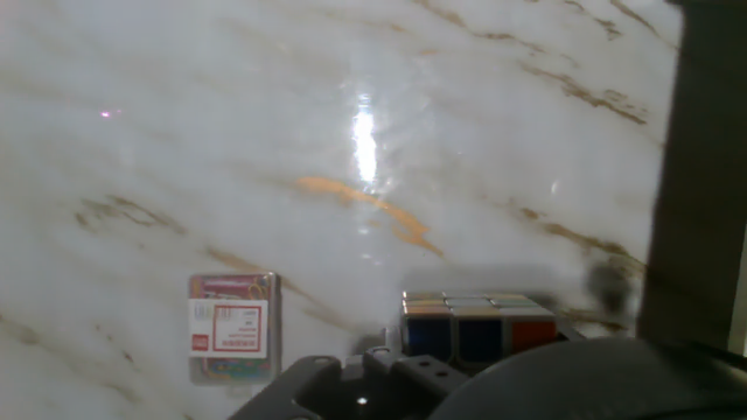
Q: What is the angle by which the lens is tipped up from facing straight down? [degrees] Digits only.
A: 1
